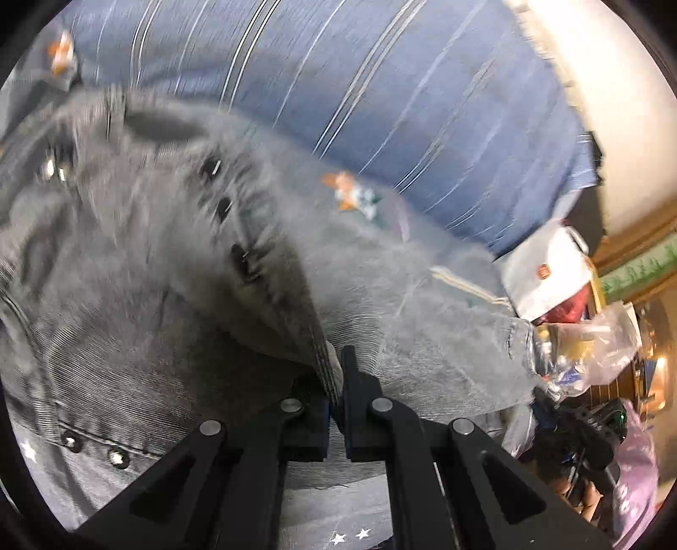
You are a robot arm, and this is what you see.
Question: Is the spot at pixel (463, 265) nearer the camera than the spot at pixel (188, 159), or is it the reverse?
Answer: The spot at pixel (188, 159)

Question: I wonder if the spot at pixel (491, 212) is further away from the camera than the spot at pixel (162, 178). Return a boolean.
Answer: True

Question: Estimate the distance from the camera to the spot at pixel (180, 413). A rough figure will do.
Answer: About 11 centimeters

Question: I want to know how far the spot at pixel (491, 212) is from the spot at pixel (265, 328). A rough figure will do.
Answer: About 52 centimeters

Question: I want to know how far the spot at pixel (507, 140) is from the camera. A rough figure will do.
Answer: About 35 centimeters

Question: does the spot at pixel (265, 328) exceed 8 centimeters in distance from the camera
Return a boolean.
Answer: True

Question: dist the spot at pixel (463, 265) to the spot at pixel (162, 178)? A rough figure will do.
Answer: About 43 centimeters

